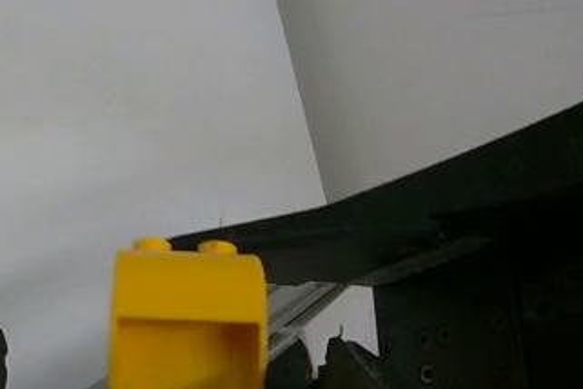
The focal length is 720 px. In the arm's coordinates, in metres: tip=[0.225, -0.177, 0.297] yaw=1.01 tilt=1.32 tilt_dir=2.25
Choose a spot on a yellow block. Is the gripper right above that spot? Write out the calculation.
Yellow block: pixel (191, 311)
Where the gripper would land: (159, 348)
Error right in the image ~ -0.001 m
Error up in the image ~ 0.006 m
Image right, in the arm's axes = (cos(yaw), sin(yaw)) = (cos(1.01), sin(1.01)) = (0.532, 0.847)
Image up, in the arm's axes = (-sin(yaw), cos(yaw)) = (-0.847, 0.532)
Move = error right * image right + error up * image up = -0.001 * (0.532, 0.847) + 0.006 * (-0.847, 0.532) = (-0.006, 0.002) m
Target = tip + move = (0.225, -0.177) + (-0.006, 0.002) = (0.219, -0.175) m
Distance to move = sqrt((-0.006)**2 + 0.002**2) = 0.006 m
Lined up (within 0.02 m)? 0.006 < 0.02, so yes
